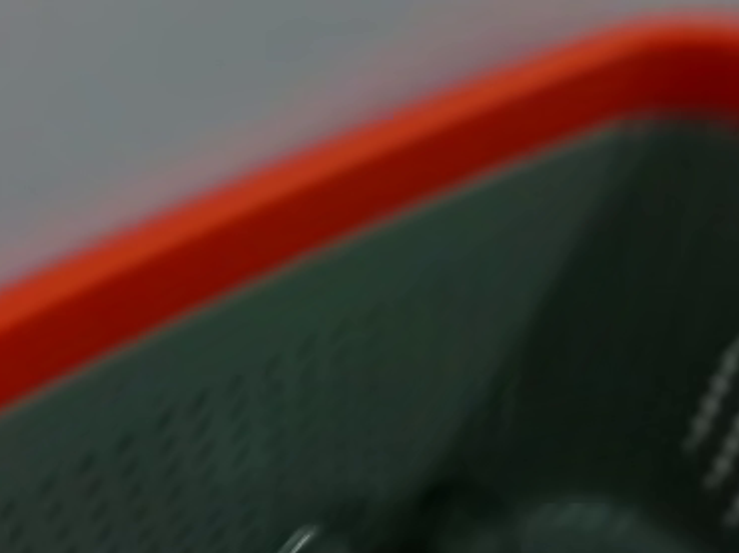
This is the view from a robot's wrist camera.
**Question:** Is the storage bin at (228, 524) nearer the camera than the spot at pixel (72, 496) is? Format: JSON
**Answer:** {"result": false}

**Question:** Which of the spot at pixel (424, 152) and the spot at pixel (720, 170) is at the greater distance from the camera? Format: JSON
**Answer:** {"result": "spot at pixel (720, 170)"}

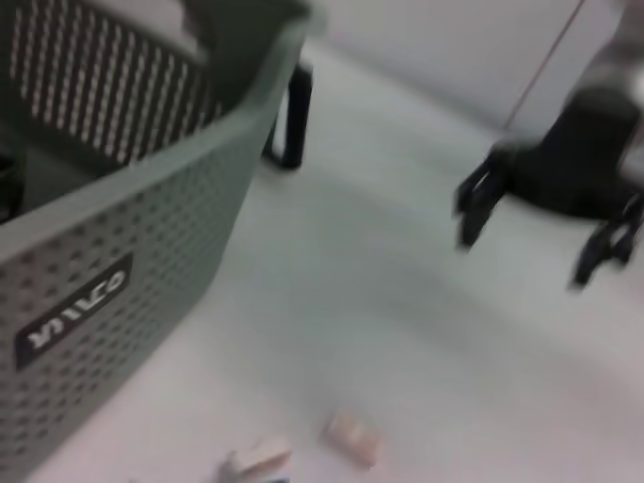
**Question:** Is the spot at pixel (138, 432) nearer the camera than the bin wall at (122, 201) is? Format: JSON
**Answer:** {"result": false}

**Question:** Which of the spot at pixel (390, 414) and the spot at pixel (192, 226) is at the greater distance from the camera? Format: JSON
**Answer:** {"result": "spot at pixel (390, 414)"}

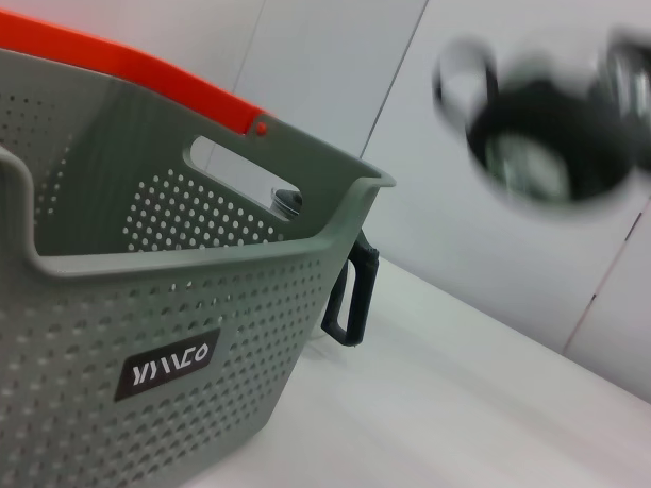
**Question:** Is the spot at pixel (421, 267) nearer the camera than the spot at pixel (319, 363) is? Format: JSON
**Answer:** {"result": false}

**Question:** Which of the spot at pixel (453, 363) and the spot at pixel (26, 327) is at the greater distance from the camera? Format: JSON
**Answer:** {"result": "spot at pixel (453, 363)"}

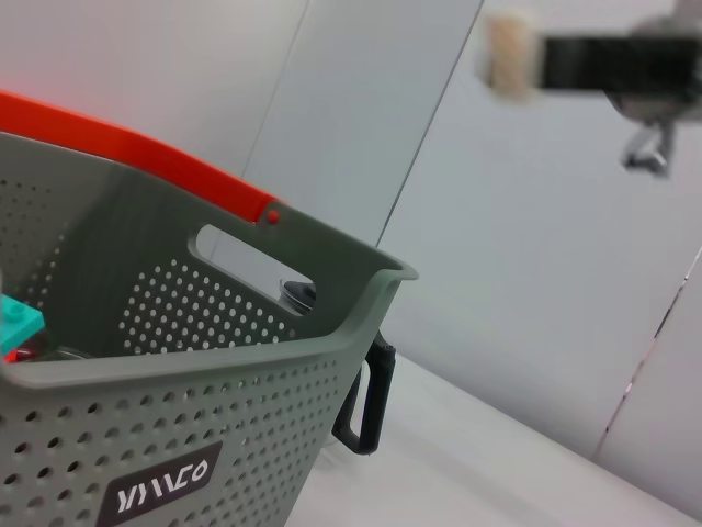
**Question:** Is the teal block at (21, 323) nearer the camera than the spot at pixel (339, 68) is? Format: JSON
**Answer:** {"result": true}

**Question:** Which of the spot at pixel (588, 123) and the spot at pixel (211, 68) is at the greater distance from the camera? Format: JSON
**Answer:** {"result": "spot at pixel (588, 123)"}

